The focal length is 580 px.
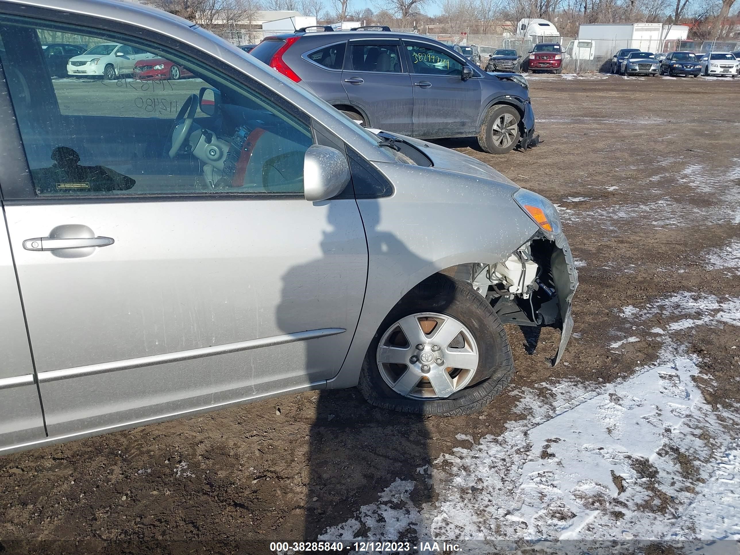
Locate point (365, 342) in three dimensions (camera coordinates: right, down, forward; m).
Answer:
(-0.02, 0.31, 2.78)

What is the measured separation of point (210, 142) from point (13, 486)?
5.75 feet

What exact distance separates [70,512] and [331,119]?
6.66 ft

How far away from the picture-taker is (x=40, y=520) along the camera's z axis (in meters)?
2.38

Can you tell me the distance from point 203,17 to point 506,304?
689 inches

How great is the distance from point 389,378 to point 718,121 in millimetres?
14403

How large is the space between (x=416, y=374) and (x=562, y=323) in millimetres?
947

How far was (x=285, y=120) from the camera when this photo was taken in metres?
2.54

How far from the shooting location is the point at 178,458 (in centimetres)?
274

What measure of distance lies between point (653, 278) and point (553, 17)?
80117mm

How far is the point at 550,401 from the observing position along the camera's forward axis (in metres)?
3.20

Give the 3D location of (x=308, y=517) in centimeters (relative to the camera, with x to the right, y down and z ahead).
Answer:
(-26, 100, 240)

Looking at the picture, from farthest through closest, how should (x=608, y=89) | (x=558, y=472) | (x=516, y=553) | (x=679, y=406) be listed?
1. (x=608, y=89)
2. (x=679, y=406)
3. (x=558, y=472)
4. (x=516, y=553)

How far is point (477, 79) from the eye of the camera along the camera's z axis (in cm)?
933

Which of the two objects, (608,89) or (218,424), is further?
(608,89)

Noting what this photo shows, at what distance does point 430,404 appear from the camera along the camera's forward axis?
302cm

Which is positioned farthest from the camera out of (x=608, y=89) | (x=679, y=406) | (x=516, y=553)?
(x=608, y=89)

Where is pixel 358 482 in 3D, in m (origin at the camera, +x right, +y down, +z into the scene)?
(-0.05, 0.92, 2.60)

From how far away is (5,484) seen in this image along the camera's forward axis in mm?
2562

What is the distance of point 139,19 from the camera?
7.54ft

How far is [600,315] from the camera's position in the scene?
13.7 feet

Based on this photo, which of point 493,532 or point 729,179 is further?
point 729,179

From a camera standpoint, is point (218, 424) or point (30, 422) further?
point (218, 424)
